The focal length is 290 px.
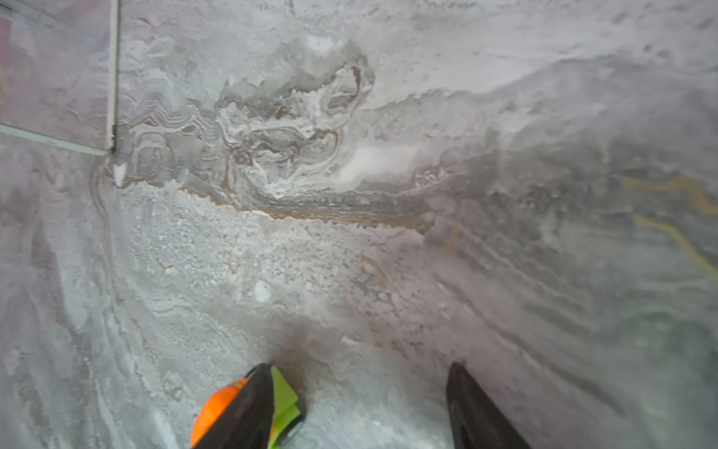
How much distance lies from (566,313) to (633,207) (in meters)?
0.033

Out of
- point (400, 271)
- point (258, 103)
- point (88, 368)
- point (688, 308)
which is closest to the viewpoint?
point (688, 308)

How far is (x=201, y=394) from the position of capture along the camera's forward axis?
0.164m

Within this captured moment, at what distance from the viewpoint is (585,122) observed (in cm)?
8.7

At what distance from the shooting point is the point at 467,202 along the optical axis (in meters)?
0.101

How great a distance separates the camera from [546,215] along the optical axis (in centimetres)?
9.0

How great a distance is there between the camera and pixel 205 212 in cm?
17.2

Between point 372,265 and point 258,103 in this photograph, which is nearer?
point 372,265

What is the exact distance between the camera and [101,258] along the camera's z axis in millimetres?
234

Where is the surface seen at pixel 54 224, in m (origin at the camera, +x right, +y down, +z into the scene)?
(-0.309, 0.000, 0.290)

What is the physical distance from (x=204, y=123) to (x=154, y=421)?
17.8cm

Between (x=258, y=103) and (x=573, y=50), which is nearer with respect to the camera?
(x=573, y=50)

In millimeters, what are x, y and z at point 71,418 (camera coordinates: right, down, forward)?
(-240, 151, 243)

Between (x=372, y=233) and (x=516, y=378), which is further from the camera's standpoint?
(x=372, y=233)

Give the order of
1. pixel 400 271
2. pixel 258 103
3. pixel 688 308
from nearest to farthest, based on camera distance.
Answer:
1. pixel 688 308
2. pixel 400 271
3. pixel 258 103

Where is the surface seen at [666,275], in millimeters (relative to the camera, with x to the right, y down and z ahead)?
(80, 12, 77)

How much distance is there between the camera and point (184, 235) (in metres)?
0.181

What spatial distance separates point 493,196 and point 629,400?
0.204 ft

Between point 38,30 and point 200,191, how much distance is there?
1.390 ft

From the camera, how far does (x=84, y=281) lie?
0.247m

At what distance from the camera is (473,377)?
9.8 centimetres

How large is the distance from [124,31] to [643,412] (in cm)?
37.6
